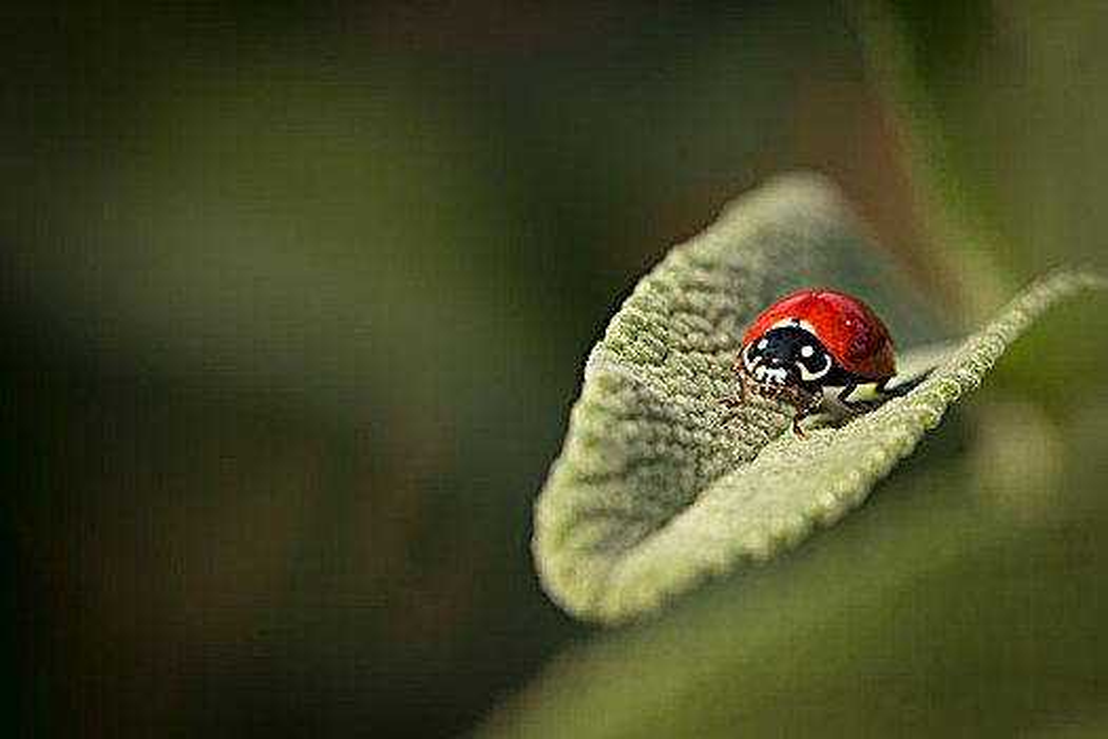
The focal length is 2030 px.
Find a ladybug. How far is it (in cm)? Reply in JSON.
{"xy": [815, 351], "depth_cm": 6.9}
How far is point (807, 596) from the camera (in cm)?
8.6
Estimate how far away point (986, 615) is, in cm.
8.1
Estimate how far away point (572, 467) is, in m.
0.053
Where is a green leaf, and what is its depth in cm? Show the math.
Location: (703, 455)
Edges: (543, 581), (1096, 277)
Span in the image = sqrt((1096 - 543)^2 + (581 - 277)^2) = 631 px
Actual span ≈ 1.8 cm
Distance from the camera = focal length * actual span / span in the image = 2030 * 1.8 / 631 = 5.8 cm
